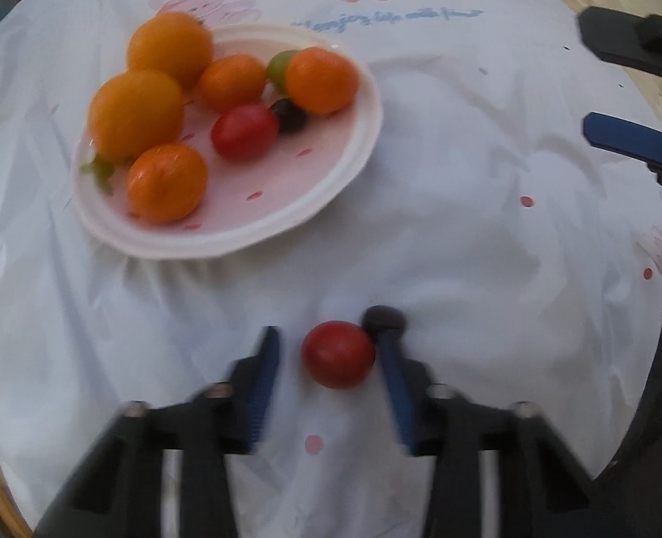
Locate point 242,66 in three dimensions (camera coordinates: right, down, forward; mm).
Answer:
(-54, -124, 141)

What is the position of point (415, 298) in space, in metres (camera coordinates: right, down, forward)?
(0.044, 0.015, 0.144)

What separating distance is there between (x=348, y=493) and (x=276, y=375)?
0.238ft

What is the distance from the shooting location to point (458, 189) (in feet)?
0.53

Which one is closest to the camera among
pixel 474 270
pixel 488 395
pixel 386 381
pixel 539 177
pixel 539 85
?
pixel 386 381

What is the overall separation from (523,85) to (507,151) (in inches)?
4.33

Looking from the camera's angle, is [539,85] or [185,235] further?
[539,85]

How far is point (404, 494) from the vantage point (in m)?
0.11

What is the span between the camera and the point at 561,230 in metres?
0.16

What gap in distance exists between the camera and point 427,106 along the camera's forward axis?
6.80 inches

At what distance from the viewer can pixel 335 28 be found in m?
0.18

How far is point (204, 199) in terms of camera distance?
0.14 m

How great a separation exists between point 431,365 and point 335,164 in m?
0.11

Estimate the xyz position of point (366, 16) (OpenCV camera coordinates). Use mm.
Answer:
(34, -236, 193)

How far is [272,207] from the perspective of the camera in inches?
5.53

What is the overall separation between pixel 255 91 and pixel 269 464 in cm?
20.8

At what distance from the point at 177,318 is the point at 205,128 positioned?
0.12 m

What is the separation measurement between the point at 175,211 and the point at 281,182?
0.06 m

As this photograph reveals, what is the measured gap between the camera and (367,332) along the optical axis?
130 millimetres

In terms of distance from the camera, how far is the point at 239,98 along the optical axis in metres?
0.15

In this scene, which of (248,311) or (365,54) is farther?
(365,54)

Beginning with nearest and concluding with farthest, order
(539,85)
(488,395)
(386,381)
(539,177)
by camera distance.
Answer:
(386,381), (488,395), (539,177), (539,85)

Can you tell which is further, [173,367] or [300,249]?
[300,249]
